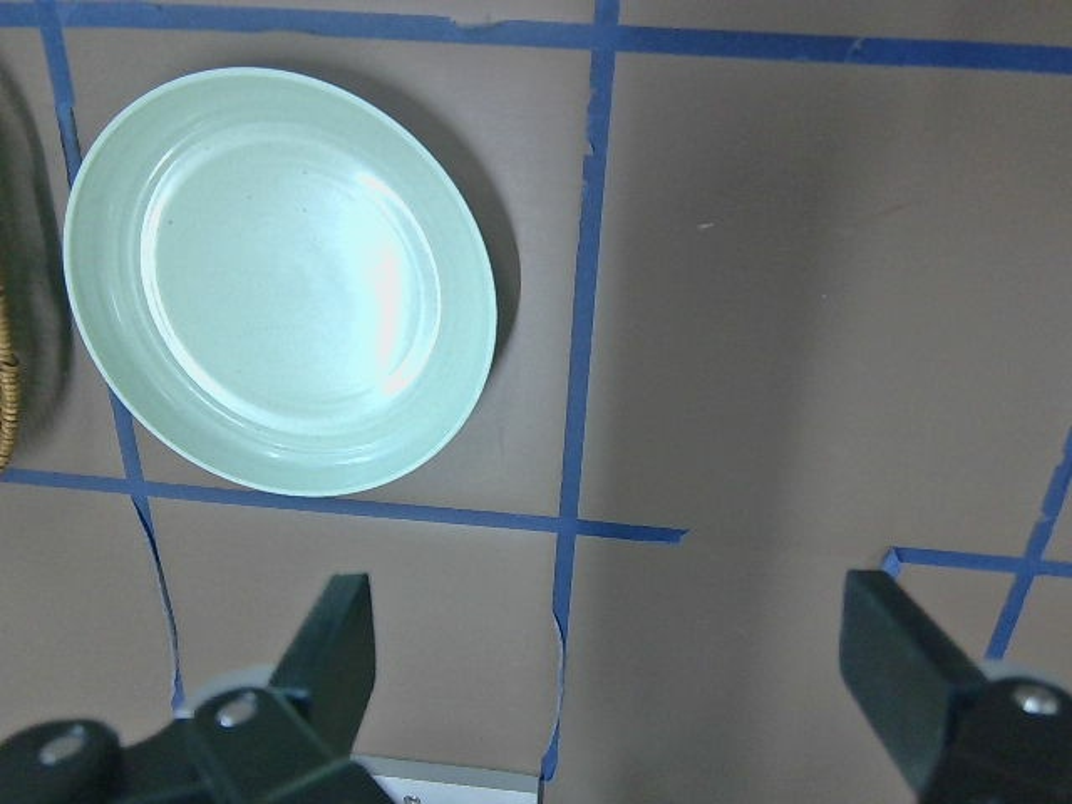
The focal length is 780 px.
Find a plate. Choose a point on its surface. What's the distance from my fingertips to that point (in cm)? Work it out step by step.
Where the fingertips would meet: pixel (605, 589), depth ≈ 15.9 cm
Plate: pixel (282, 280), depth ≈ 36.8 cm
Forward = object depth - fingertip depth = 36.8 - 15.9 = 20.9 cm
Right of the fingertips ≈ -13.7 cm
Down from the fingertips ≈ -9.5 cm
Total distance = √(forward² + right² + down²) = √(20.9² + (-13.7)² + (-9.5)²) = 26.7 cm
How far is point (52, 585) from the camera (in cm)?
46.9
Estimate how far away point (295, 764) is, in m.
0.085
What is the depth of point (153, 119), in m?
0.329
